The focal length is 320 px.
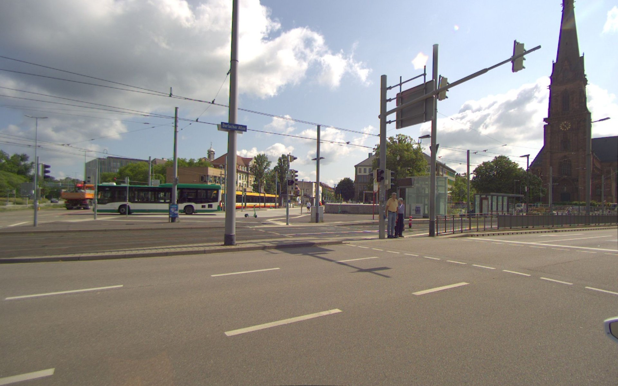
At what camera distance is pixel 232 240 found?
10574 millimetres

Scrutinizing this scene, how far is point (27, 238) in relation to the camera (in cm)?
1141

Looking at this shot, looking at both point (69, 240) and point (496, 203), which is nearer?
point (69, 240)

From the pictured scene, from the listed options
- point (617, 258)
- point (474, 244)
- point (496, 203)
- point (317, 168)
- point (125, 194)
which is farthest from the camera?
point (496, 203)

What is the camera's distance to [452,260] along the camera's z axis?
772 cm

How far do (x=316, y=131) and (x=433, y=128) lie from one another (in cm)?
1083

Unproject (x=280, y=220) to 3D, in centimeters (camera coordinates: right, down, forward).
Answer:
(-226, 174, 2293)

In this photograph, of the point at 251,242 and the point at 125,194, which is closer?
the point at 251,242

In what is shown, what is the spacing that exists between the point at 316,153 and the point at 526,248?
16.6 metres

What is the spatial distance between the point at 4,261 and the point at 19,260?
0.87 ft

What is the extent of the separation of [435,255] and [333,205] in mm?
35686

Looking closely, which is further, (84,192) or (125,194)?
(84,192)

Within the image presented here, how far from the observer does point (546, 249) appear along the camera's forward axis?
10029 mm

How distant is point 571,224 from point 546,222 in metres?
3.96

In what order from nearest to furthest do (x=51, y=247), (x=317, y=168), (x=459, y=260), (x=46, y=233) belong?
1. (x=459, y=260)
2. (x=51, y=247)
3. (x=46, y=233)
4. (x=317, y=168)

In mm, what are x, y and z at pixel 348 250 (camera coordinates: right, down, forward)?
(1093, 1555, 9315)

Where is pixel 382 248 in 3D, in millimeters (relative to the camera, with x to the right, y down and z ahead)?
(2249, 1598, 9985)

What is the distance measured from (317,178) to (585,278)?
1932 cm

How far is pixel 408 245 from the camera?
35.0 ft

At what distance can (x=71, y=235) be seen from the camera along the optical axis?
12617 mm

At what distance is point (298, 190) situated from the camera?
42.4 metres

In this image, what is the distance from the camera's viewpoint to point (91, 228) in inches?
597

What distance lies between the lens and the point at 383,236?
13.9 m
